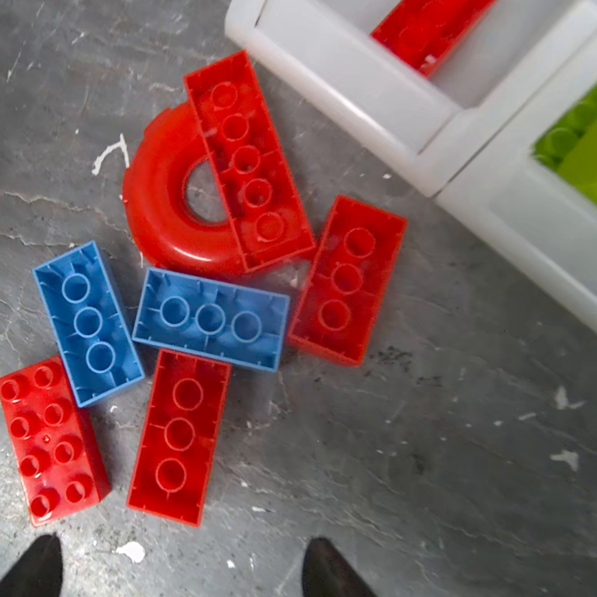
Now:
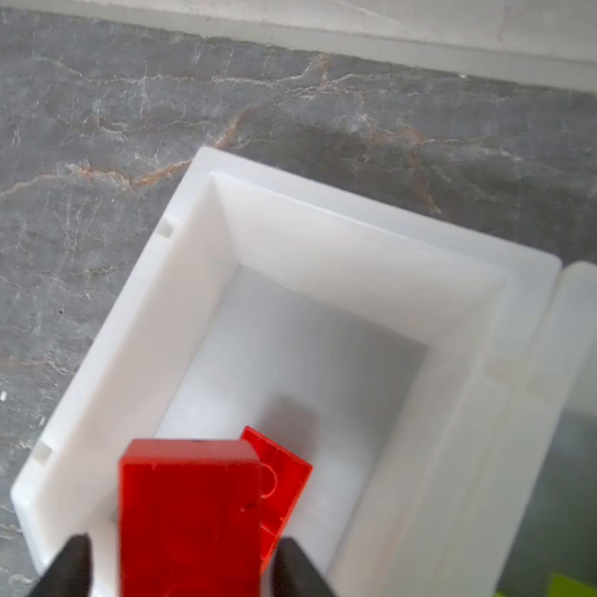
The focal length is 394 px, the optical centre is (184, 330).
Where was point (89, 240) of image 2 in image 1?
out of view
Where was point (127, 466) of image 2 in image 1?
moved
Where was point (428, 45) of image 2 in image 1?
out of view
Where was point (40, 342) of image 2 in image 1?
out of view
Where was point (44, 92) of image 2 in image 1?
out of view
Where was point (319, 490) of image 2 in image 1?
[480, 44]
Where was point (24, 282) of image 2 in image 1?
out of view
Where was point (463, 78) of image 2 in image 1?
out of view
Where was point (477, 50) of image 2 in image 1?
out of view
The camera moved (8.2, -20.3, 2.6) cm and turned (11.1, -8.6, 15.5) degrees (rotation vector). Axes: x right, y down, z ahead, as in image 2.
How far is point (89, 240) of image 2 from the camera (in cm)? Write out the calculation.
Same point in image 1: out of view, so can't triangulate
Depth by eye ~ 25.6 cm
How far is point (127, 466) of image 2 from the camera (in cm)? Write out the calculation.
Same point in image 1: it moved, so can't triangulate
Depth by eye ~ 7.5 cm
